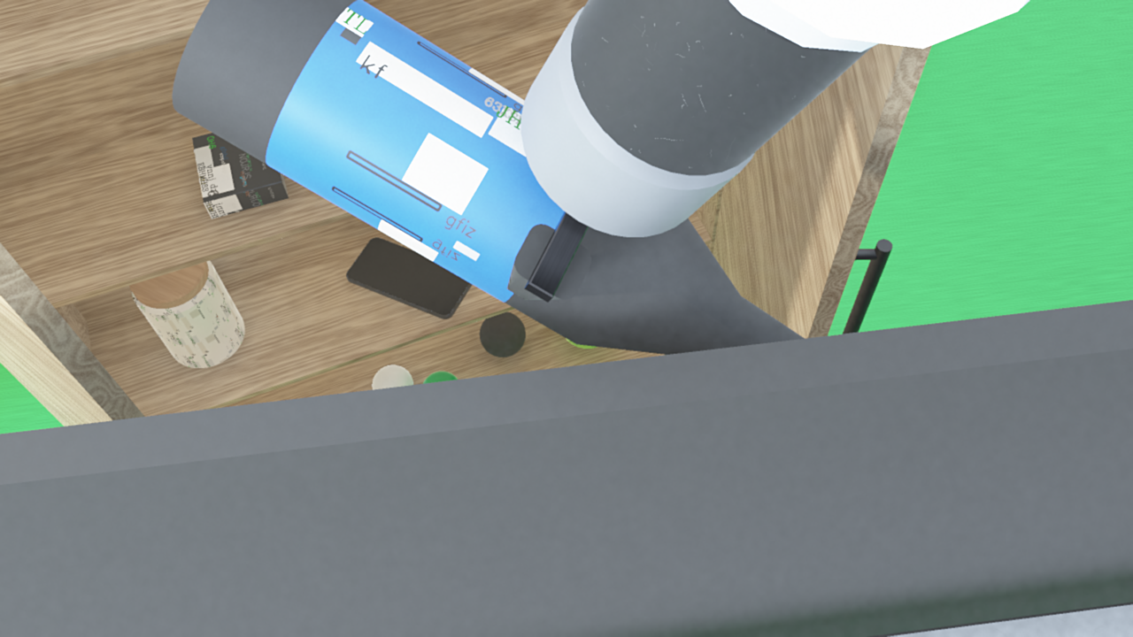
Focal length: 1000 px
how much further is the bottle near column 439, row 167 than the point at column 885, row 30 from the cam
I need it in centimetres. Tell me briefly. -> Looks like 18.4 cm.
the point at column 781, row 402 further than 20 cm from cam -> yes
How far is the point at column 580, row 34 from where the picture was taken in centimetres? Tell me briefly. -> The camera is 29.7 cm from the point at column 580, row 34.
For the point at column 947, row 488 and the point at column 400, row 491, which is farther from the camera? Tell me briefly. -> The point at column 947, row 488.
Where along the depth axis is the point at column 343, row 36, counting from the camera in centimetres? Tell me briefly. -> About 37.3 cm from the camera.
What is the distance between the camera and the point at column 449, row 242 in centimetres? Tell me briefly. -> Somewhere near 39.2 cm.
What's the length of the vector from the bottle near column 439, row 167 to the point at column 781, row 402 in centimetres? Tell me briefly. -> Estimated: 15.3 cm.
